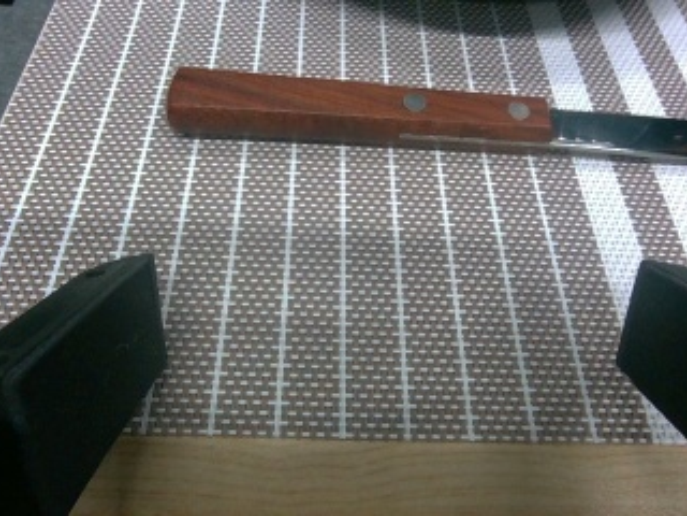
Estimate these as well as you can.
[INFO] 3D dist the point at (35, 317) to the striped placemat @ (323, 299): 6 centimetres
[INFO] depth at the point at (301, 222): 11 centimetres
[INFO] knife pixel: (451, 117)
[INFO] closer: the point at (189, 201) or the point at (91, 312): The point at (91, 312)
